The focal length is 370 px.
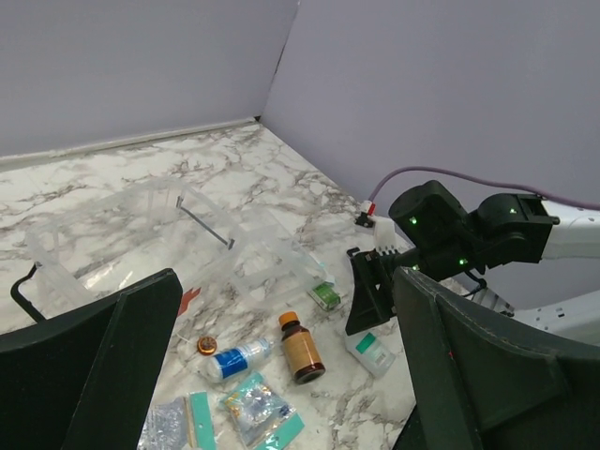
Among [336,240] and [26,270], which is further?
[336,240]

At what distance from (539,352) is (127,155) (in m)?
0.780

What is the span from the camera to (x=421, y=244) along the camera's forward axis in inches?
18.06

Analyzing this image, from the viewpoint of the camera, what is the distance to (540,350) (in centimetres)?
6.6

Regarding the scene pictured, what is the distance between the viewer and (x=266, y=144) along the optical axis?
0.958 metres

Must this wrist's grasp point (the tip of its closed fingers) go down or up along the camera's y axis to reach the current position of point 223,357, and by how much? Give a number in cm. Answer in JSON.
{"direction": "down", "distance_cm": 14.4}

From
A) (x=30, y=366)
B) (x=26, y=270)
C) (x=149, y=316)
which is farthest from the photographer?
(x=26, y=270)

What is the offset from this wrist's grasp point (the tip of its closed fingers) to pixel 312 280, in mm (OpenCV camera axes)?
(23, 72, 505)

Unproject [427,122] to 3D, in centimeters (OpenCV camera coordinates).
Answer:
(27.3, -23.8, 81.0)

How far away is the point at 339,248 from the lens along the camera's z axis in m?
0.766

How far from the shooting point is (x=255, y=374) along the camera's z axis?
0.487 meters

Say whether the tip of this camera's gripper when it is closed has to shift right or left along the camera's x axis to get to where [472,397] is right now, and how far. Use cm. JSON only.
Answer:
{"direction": "right", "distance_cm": 4.6}

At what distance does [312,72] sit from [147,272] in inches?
25.85

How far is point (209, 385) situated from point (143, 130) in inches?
22.48

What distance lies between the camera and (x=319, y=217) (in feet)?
2.675

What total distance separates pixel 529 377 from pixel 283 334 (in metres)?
0.523

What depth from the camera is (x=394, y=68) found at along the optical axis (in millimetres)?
813

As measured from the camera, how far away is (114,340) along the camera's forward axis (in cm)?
9.7

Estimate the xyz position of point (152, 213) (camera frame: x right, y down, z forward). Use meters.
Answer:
(-0.263, -0.029, 0.637)

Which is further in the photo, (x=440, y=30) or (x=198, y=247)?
(x=440, y=30)

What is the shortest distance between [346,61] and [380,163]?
25.6 cm

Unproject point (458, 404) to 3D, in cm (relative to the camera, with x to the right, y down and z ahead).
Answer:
(3.8, 4.3, 9.0)

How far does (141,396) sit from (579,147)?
0.809 meters

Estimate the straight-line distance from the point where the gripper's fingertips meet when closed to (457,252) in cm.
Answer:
35.6

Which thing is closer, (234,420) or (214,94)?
(234,420)

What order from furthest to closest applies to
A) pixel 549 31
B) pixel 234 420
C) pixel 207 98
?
pixel 207 98 > pixel 549 31 > pixel 234 420

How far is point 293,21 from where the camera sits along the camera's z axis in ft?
3.000
